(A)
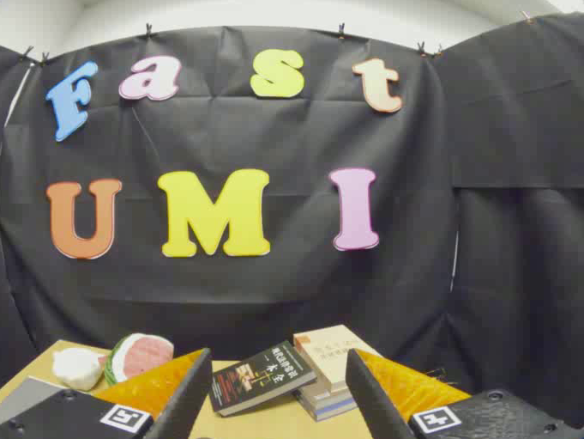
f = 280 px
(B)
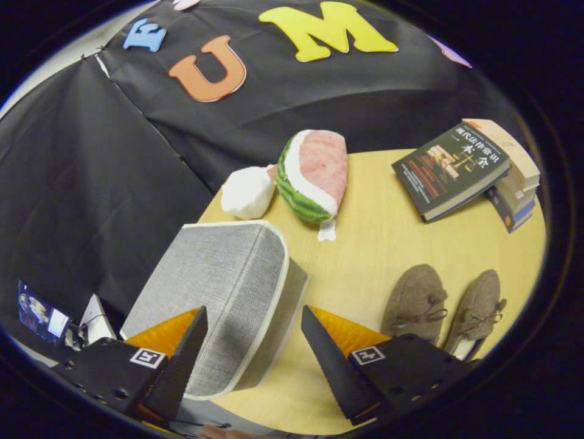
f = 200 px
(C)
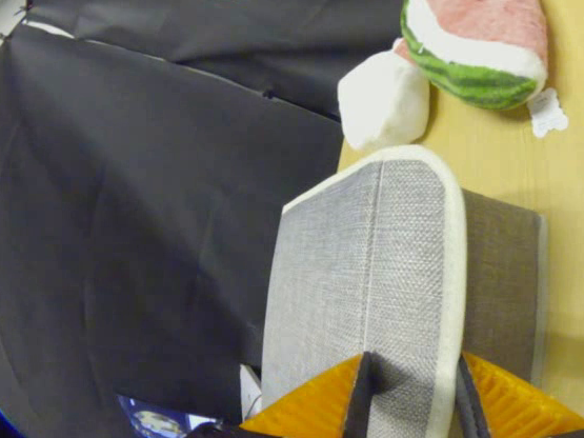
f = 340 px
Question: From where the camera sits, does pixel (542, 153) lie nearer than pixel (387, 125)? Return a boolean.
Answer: True

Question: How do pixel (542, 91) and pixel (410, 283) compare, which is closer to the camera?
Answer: Pixel (410, 283)

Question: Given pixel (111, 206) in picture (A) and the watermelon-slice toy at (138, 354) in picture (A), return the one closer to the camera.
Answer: The watermelon-slice toy at (138, 354) in picture (A)

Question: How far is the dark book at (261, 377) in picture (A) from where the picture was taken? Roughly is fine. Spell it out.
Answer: Twenty-two inches

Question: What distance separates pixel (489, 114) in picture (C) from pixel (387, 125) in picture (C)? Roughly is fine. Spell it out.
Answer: Five inches

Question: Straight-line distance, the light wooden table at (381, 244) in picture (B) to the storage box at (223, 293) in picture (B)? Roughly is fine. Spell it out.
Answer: Eleven inches

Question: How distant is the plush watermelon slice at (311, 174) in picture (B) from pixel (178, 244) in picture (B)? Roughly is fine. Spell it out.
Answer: Eleven inches

